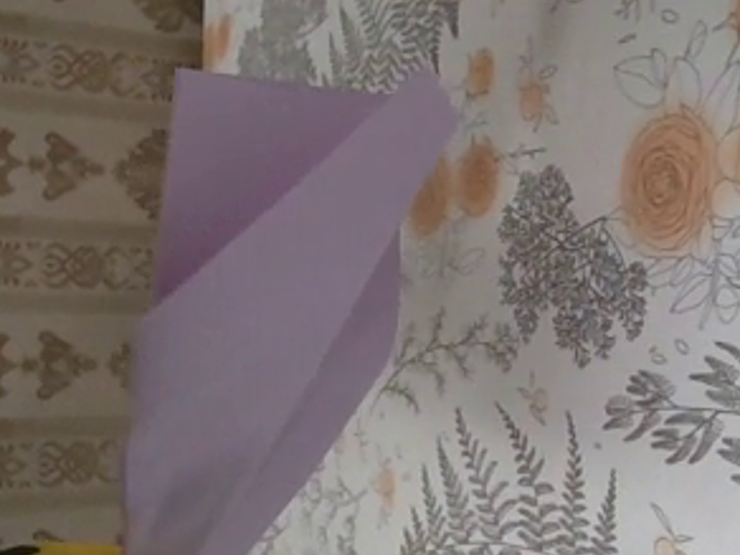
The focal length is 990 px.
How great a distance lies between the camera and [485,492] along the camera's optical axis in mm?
360

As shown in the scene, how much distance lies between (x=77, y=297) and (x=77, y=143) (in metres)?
0.11

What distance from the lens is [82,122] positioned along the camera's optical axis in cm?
73.4

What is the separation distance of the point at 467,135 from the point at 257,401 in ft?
0.50

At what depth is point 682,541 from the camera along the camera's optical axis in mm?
265

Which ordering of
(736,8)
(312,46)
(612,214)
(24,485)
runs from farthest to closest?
(24,485) > (312,46) > (612,214) > (736,8)

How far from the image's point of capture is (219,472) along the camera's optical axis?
282 millimetres

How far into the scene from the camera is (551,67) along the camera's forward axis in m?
0.33

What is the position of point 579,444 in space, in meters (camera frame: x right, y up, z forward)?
(0.067, -0.053, 0.309)

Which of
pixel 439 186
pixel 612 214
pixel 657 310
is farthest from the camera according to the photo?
pixel 439 186

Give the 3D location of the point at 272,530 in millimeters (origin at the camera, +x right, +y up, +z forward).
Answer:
(-55, -145, 570)

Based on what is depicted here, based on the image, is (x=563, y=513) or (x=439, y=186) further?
(x=439, y=186)

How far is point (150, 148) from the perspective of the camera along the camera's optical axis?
2.480 ft

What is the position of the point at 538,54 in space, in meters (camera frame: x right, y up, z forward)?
(0.058, 0.077, 0.338)

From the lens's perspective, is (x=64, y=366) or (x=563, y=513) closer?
(x=563, y=513)

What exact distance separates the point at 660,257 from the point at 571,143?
0.192 ft

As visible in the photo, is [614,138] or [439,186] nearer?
[614,138]

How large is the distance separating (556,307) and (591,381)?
0.03 m

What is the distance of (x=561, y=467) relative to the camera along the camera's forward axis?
1.041 ft

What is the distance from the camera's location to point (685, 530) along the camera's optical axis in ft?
0.86

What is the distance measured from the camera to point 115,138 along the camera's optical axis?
74.4cm

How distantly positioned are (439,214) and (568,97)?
9.4cm

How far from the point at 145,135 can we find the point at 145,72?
0.05m
